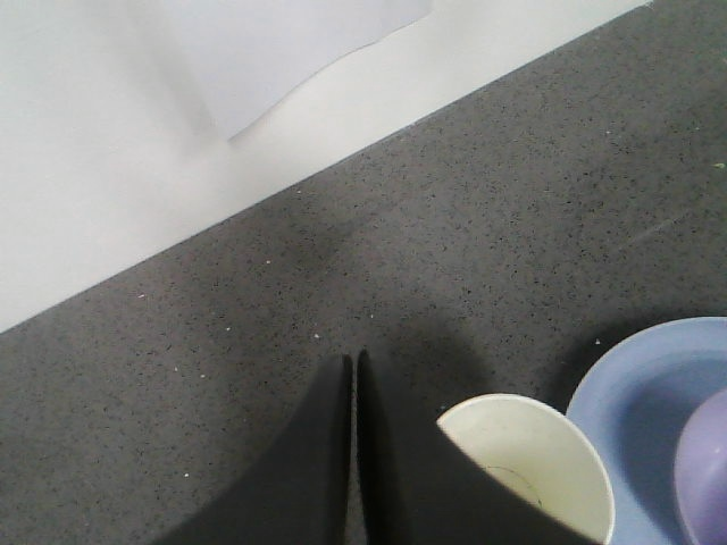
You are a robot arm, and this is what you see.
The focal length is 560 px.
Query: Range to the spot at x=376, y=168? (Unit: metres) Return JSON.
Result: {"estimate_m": 0.520}
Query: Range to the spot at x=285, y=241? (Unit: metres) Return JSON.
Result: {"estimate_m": 0.494}
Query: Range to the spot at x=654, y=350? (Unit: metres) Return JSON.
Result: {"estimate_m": 0.383}
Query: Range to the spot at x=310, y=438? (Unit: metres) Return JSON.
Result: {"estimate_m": 0.083}
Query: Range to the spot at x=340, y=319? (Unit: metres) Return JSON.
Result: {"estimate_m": 0.450}
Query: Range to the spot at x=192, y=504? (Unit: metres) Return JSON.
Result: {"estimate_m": 0.396}
